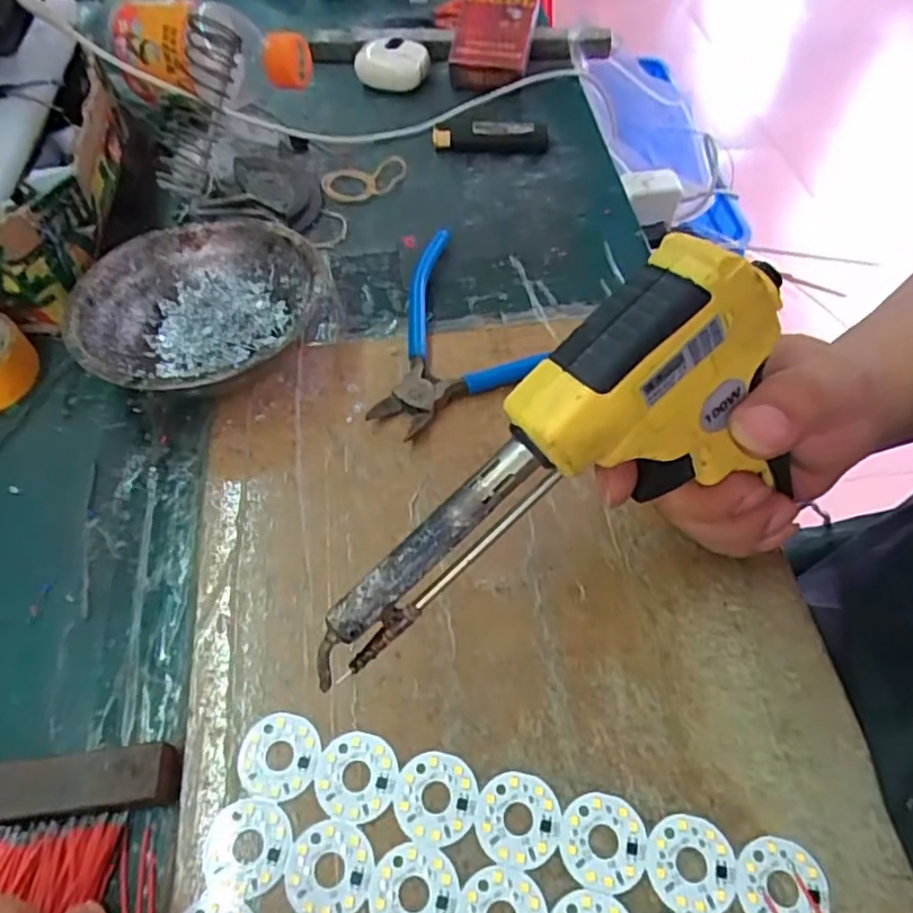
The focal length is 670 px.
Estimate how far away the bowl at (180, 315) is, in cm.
35.6
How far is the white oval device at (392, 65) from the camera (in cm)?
50.5
